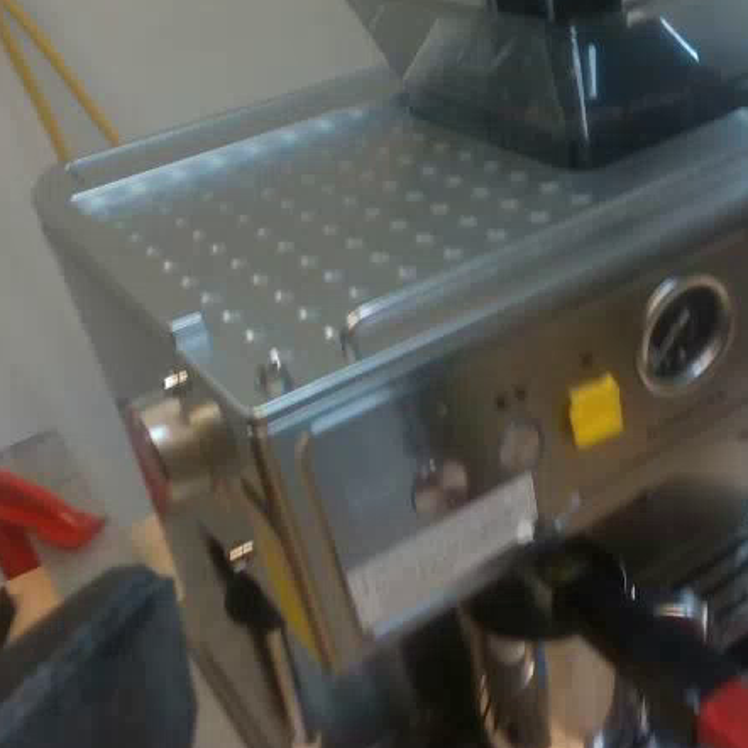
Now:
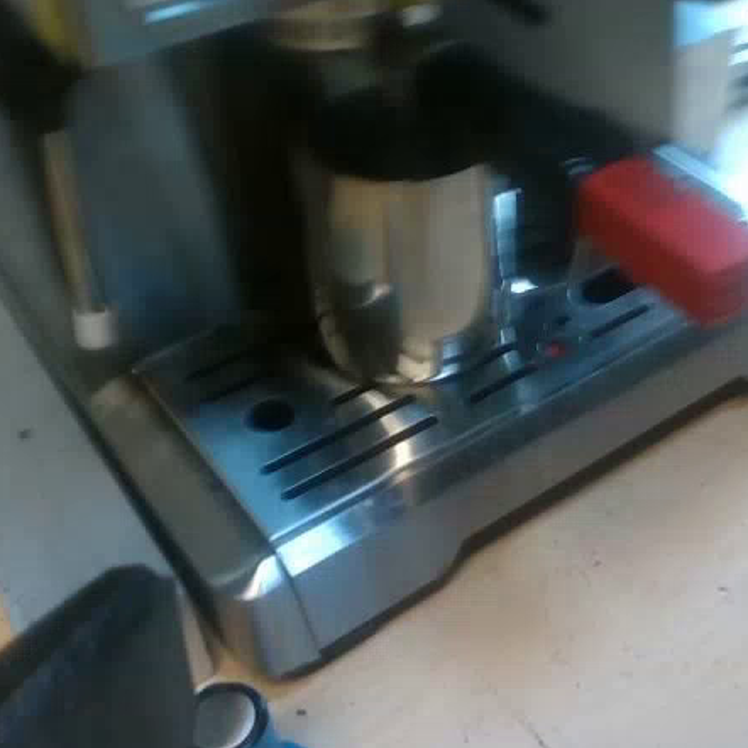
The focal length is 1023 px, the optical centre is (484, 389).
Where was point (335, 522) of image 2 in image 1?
out of view
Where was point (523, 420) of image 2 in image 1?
out of view
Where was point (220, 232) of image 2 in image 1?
[400, 659]
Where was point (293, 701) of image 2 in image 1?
out of view
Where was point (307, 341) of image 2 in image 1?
[474, 739]
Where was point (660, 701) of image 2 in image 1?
out of view
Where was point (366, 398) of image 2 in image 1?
out of view
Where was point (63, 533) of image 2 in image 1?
out of view
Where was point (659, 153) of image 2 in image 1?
out of view
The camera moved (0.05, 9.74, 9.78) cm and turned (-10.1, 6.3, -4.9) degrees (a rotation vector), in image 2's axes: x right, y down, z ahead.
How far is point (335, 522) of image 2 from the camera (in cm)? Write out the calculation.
In image 1: out of view, so can't triangulate
Depth ≈ 35.5 cm
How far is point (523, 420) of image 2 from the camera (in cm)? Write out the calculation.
In image 1: out of view, so can't triangulate
Depth ≈ 39.0 cm
